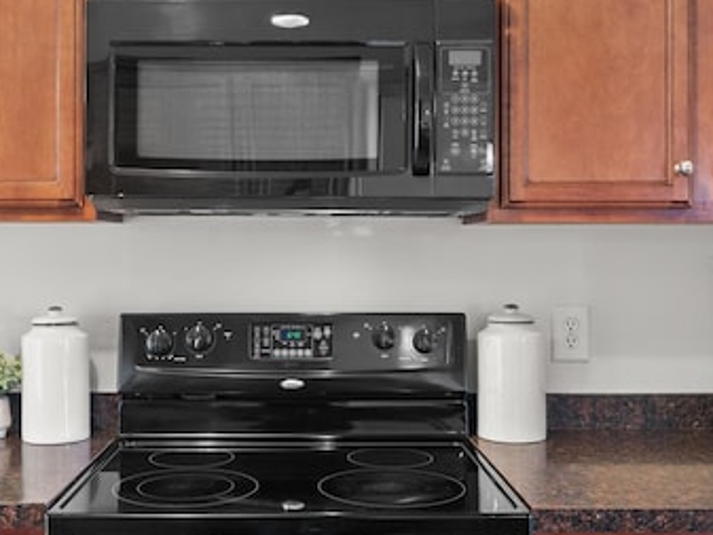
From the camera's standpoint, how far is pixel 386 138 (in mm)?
1720

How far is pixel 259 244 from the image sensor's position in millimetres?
2079

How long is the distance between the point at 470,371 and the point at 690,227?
59 centimetres

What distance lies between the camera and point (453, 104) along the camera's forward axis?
172cm

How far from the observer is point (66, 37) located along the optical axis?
1.73m

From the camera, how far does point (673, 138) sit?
1801mm

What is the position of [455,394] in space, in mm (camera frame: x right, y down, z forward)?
(211, 272, 2014)

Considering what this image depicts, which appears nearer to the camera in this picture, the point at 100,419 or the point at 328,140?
the point at 328,140

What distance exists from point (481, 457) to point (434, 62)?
30.1 inches

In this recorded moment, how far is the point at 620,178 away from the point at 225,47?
0.79m

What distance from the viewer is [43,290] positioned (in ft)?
6.73

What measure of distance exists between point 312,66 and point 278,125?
13 centimetres

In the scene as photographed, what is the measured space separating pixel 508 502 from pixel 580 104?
76 cm

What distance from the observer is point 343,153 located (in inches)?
67.7

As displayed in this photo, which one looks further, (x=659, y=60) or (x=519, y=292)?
(x=519, y=292)

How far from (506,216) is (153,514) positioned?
86 cm

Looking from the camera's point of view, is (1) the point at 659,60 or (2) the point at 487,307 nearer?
(1) the point at 659,60

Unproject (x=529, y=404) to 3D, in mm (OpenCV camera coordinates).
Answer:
(356, 284, 1954)

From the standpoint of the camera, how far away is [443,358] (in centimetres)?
202

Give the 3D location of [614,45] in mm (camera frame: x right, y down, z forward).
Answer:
(489, -423, 1787)

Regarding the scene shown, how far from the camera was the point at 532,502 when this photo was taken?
4.96 feet
